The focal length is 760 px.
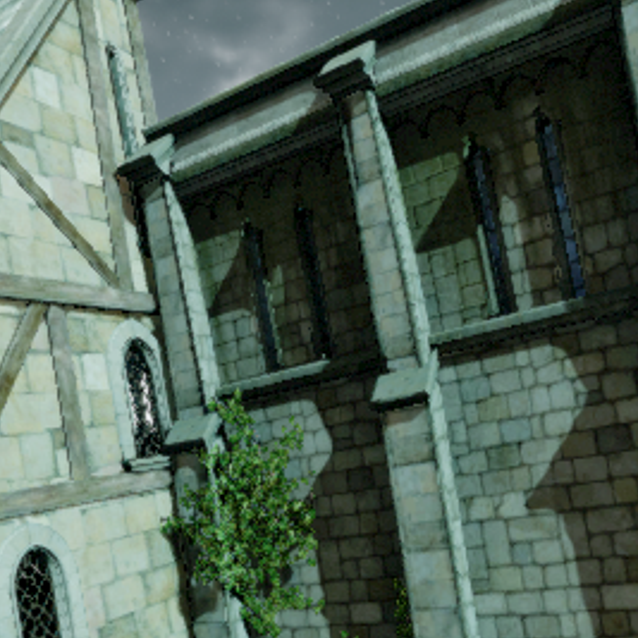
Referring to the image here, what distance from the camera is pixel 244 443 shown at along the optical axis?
11997 mm

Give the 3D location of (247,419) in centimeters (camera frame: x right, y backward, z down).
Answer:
(-111, -1183, 161)

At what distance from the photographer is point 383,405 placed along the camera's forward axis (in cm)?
1016

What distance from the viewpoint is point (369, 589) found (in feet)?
34.6

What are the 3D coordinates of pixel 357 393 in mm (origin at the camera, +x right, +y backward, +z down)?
(564, -11146, 1133)

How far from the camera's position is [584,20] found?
9.87m

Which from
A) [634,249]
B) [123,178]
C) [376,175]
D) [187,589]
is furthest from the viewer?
[123,178]

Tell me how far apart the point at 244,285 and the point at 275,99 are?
284 centimetres

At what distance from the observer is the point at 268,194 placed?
12148 mm

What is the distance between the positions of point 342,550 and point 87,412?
13.8 feet

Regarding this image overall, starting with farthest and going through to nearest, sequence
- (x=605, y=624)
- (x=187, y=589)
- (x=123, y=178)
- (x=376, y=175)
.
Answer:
(x=123, y=178), (x=187, y=589), (x=376, y=175), (x=605, y=624)

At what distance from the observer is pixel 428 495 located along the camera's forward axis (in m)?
9.77

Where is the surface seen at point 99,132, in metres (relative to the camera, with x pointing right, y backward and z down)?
(-3.50, -12.71, -2.88)

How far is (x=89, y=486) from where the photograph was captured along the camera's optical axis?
10471 mm

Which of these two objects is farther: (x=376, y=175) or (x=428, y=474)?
(x=376, y=175)

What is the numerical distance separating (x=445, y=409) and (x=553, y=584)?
8.75 feet

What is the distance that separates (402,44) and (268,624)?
28.3 feet

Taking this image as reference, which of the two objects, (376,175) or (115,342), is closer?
(376,175)

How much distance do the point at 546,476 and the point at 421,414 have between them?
1.77 meters

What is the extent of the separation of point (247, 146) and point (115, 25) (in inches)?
153

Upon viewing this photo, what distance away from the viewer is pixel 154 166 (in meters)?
12.5

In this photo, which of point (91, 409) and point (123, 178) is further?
point (123, 178)

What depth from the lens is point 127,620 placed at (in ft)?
34.3
